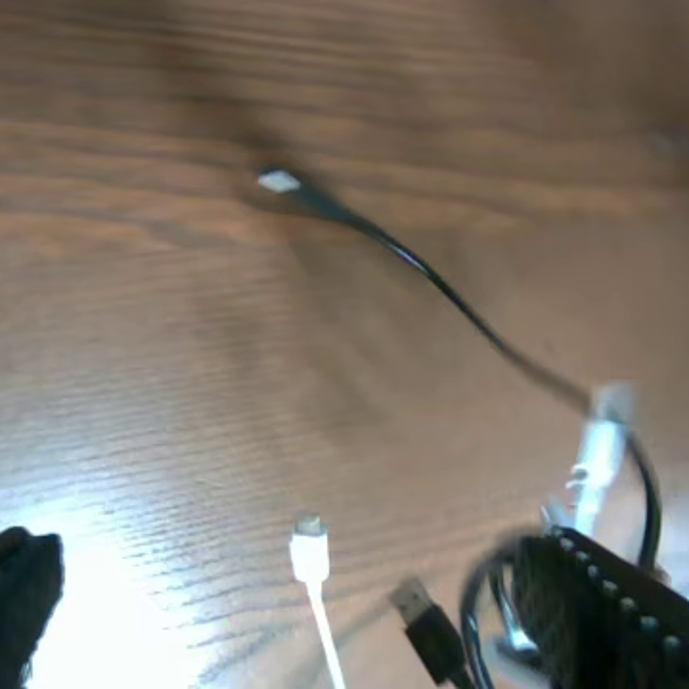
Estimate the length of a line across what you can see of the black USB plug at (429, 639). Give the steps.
Actual span ≈ 2.5 cm
Endpoints: (413, 649), (453, 626)
Span in pixels = √((453 - 413)² + (649 - 626)²) = 46 px
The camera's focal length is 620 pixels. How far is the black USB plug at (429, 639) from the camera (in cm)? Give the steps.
Depth = focal length × actual span / span in pixels = 620 × 2.5 / 46 = 33.7 cm
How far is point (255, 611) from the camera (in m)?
0.292
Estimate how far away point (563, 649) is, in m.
0.088
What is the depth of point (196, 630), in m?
0.281
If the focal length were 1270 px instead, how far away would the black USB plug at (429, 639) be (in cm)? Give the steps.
Depth = focal length × actual span / span in pixels = 1270 × 2.5 / 46 = 69.0 cm
